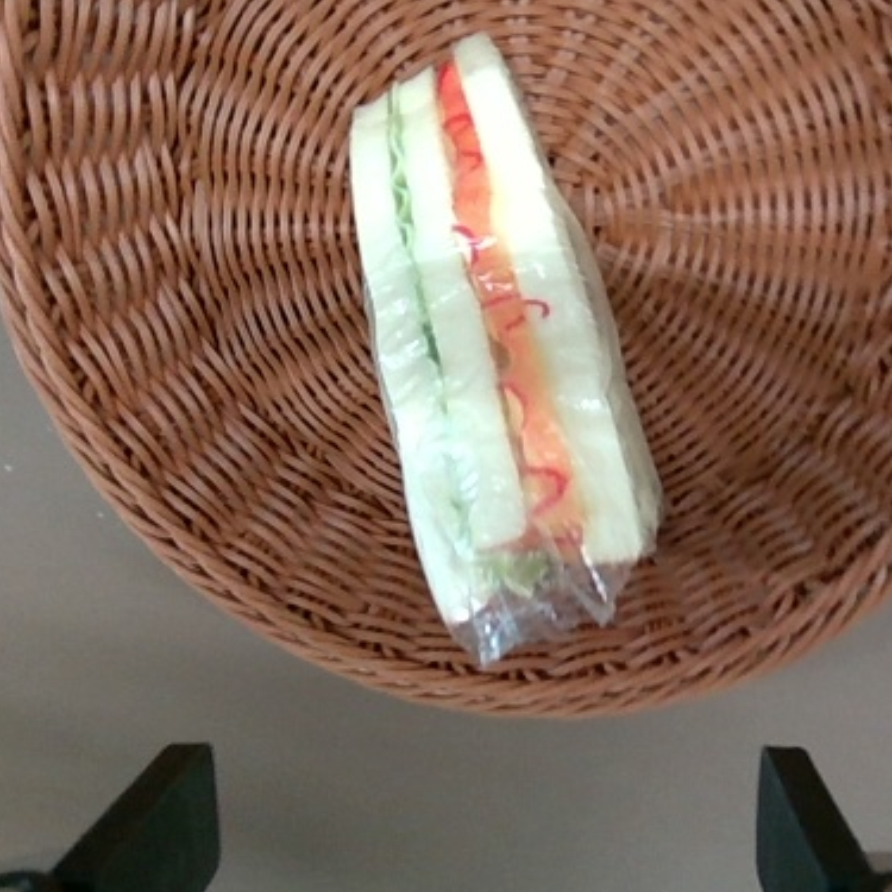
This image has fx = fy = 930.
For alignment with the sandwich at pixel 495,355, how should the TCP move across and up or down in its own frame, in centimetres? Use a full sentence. It's 0.3 centimetres left and 6.8 centimetres up in the gripper's frame.
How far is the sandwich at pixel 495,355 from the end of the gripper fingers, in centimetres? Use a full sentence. The separation between the fingertips and the sandwich at pixel 495,355 measures 8.9 centimetres.
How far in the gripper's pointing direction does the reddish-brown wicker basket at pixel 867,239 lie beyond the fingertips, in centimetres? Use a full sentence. In the pointing direction, the distance still to close between the jaws and the reddish-brown wicker basket at pixel 867,239 is 12.5 centimetres.
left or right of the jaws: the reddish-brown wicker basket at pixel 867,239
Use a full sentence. In this image, the reddish-brown wicker basket at pixel 867,239 sits on the gripper's right.
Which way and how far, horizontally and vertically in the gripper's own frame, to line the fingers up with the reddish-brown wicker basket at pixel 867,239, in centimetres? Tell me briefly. Move the gripper 10.2 centimetres right and 9.9 centimetres up.
